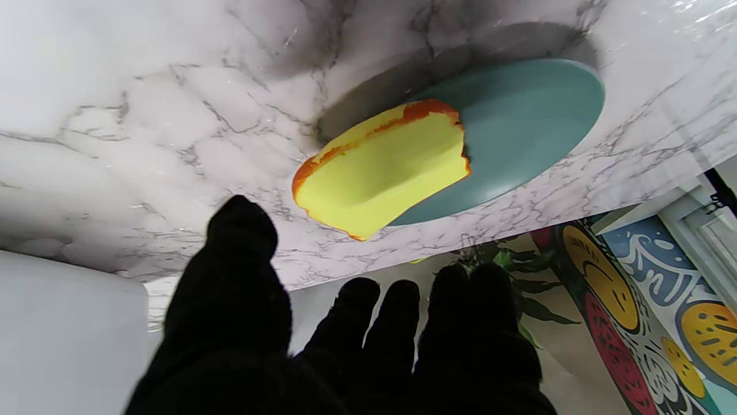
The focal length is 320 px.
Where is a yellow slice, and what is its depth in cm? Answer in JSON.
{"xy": [392, 160], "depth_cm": 16.2}
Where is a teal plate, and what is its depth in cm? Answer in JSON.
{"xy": [528, 102], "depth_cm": 17.5}
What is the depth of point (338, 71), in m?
0.144
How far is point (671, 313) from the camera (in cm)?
70.5
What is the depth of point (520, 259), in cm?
81.7
